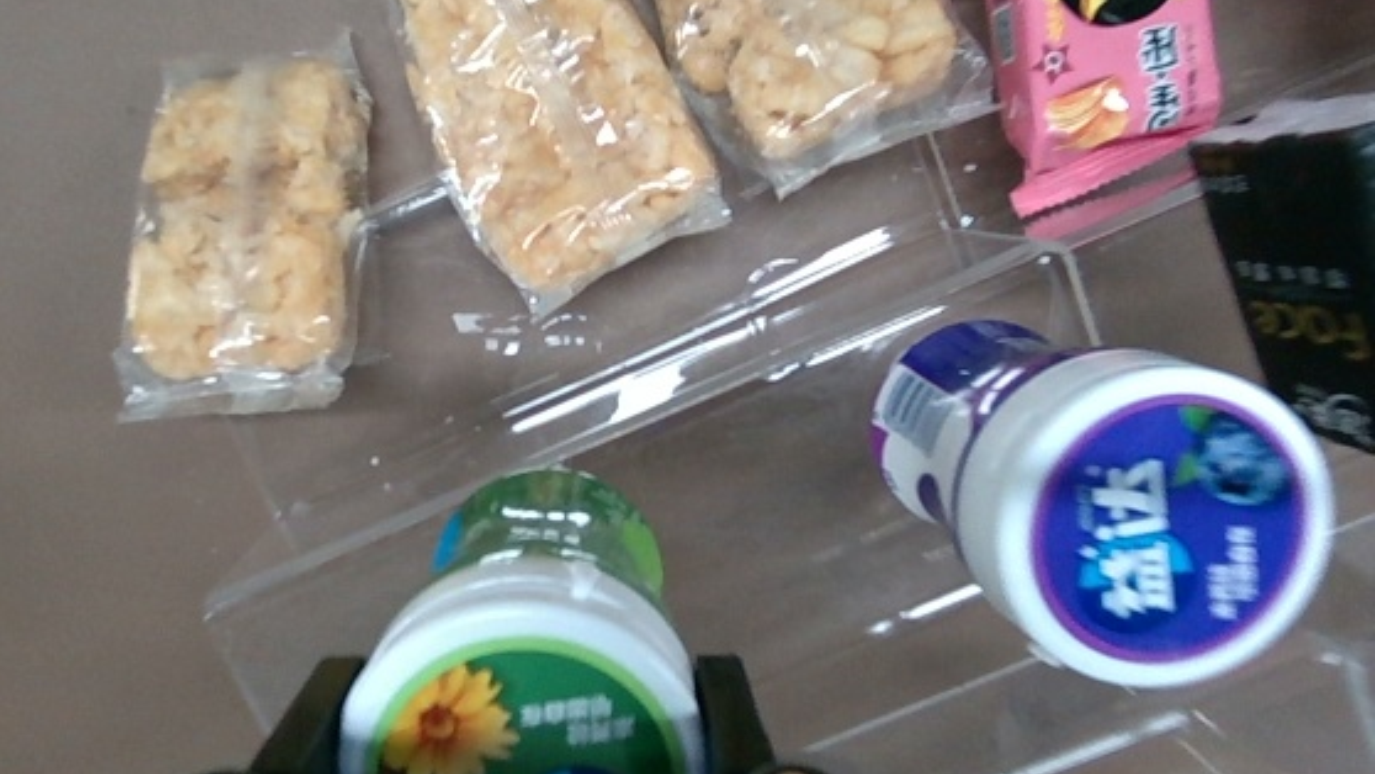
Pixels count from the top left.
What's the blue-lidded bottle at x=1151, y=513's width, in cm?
Somewhere near 5.3 centimetres.

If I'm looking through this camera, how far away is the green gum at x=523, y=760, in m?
It's 0.134 metres away.

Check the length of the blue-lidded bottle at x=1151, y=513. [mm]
85 millimetres.

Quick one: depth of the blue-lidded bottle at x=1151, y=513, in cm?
About 15.1 centimetres.

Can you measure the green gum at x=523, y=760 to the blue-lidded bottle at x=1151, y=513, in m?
Estimated: 0.106 metres.

